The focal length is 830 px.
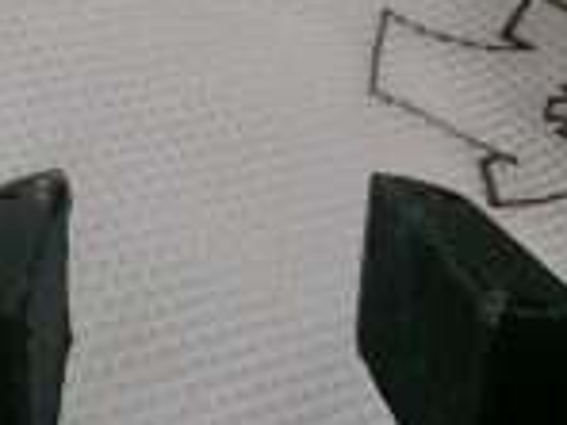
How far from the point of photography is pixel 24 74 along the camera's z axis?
0.183 m

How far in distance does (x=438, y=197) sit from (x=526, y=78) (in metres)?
0.153

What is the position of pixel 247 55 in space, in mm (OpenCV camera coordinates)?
(-10, -40, 215)

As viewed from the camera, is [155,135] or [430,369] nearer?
[430,369]

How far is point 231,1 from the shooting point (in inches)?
8.76

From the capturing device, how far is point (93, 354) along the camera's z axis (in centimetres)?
16.1

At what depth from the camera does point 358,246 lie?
202mm

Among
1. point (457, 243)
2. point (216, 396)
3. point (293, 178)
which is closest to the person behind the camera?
point (457, 243)

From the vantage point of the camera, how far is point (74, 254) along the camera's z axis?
0.168m

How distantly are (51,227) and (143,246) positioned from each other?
0.270 feet

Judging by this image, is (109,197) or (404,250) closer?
(404,250)

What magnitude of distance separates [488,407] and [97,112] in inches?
5.05

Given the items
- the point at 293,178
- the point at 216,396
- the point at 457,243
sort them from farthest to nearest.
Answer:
the point at 293,178 > the point at 216,396 > the point at 457,243

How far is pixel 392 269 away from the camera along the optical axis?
0.105 meters

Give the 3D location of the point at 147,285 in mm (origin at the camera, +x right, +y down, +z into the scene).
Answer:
(-29, 15, 173)

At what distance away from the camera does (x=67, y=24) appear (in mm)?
194

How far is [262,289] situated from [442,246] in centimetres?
9.6

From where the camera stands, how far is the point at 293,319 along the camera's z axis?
0.185 metres

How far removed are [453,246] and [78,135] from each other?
112 millimetres

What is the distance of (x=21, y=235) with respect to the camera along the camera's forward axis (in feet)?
0.291

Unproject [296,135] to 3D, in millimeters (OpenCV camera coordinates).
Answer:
(2, -19, 209)

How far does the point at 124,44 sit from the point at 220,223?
2.00 inches
